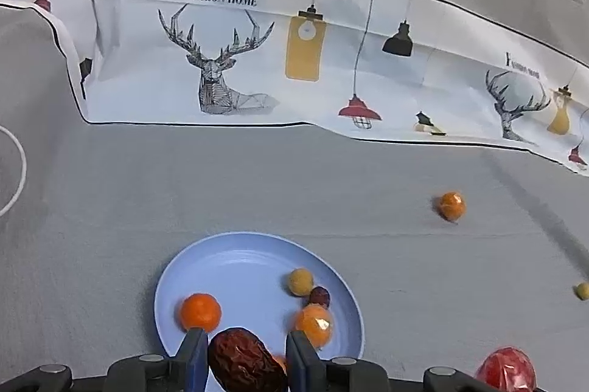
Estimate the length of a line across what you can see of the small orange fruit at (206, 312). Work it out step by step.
Actual span ~ 3.7 cm
Endpoints: (179, 311), (221, 313)
Span in pixels = sqrt((221 - 179)**2 + (313 - 311)**2) = 42 px
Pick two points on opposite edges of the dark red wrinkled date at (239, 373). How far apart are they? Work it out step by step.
Actual span ~ 1.7 cm
Endpoints: (223, 388), (267, 351)
Span in pixels = sqrt((267 - 223)**2 + (388 - 351)**2) = 57 px
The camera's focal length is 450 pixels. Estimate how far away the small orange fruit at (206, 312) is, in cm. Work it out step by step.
Distance = focal length * actual span / span in pixels = 450 * 3.7 / 42 = 39.6 cm
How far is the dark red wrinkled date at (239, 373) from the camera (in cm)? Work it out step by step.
Distance = focal length * actual span / span in pixels = 450 * 1.7 / 57 = 13.4 cm
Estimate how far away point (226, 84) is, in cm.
68.6
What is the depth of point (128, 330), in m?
0.383
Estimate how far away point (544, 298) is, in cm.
53.0
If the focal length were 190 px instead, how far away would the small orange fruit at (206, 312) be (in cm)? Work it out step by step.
Distance = focal length * actual span / span in pixels = 190 * 3.7 / 42 = 16.7 cm
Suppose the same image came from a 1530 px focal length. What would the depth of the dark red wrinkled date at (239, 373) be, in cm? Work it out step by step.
Distance = focal length * actual span / span in pixels = 1530 * 1.7 / 57 = 45.6 cm
